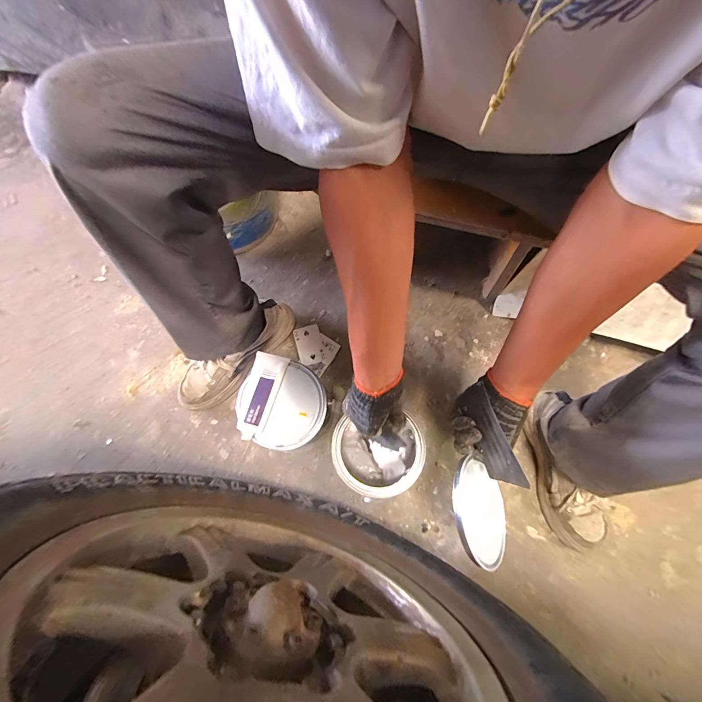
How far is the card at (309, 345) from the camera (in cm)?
73.5
